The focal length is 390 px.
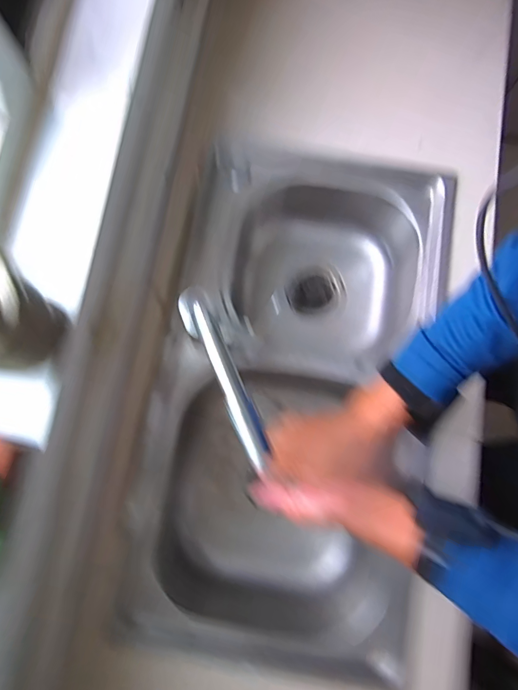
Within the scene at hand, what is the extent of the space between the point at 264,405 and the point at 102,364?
0.292m

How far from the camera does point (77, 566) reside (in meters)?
0.512

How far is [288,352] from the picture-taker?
1.991 feet

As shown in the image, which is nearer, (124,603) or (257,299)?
(124,603)

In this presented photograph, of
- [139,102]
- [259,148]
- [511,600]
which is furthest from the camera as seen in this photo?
[259,148]

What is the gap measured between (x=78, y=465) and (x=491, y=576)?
464 millimetres

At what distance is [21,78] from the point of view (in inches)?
16.21

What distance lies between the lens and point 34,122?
0.442m

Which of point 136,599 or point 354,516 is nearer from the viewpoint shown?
point 354,516

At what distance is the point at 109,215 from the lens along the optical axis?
60.5cm

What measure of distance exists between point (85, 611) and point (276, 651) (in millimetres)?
255

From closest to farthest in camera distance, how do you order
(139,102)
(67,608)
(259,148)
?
(67,608), (139,102), (259,148)

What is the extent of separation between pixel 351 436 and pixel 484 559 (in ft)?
0.527

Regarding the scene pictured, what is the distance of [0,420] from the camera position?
379mm

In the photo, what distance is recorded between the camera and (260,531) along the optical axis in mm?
680

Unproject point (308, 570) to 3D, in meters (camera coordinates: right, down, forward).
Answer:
(0.084, 0.382, 0.651)

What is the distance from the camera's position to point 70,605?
19.34 inches

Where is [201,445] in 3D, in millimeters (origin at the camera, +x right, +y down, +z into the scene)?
(-108, 188, 725)

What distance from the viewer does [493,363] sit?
0.383 metres

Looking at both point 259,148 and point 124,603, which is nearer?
point 124,603

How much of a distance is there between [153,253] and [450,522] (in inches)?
21.71

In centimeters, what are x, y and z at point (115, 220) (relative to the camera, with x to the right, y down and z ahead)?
(-22.5, -19.5, 61.2)
